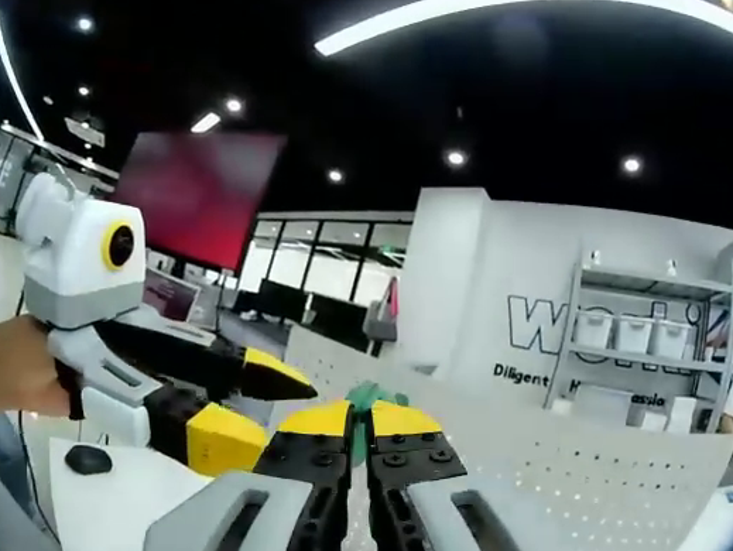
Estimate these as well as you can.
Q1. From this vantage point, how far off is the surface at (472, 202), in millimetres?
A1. It's 2677 millimetres away.

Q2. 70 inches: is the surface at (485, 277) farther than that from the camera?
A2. Yep

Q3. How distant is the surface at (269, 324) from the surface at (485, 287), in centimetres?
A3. It's about 212.8 centimetres.

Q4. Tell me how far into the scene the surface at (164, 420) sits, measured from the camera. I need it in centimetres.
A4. Close to 8.8 centimetres.

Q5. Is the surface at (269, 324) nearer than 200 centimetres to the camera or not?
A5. Nope

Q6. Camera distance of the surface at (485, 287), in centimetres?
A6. 266.6 centimetres.

